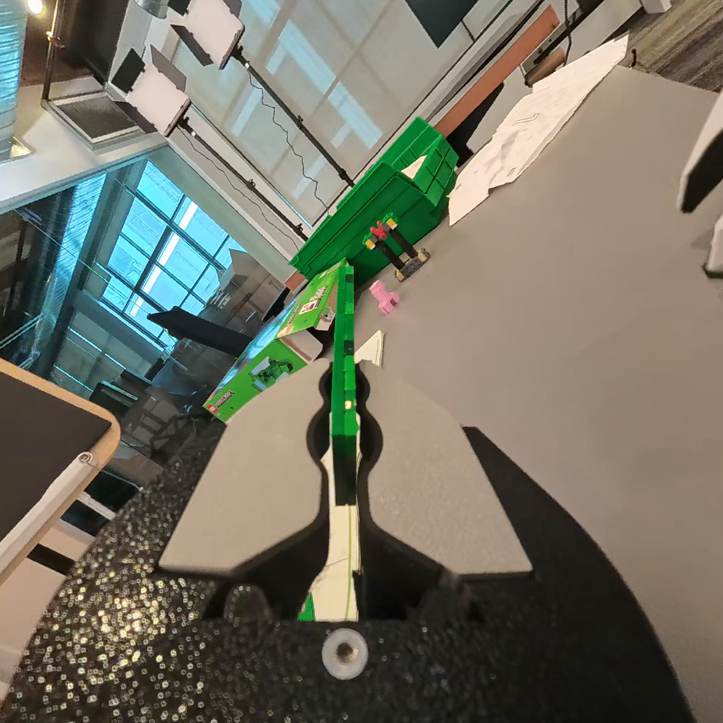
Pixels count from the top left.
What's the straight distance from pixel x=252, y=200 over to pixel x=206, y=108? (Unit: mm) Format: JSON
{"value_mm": 965}

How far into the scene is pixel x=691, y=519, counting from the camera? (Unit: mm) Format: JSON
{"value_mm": 127}

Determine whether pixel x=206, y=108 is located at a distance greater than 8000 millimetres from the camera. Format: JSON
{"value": false}

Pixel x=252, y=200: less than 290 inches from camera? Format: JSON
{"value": true}

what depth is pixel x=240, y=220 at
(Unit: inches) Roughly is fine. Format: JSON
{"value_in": 175}

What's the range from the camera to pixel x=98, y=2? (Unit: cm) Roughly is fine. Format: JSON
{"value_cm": 333}

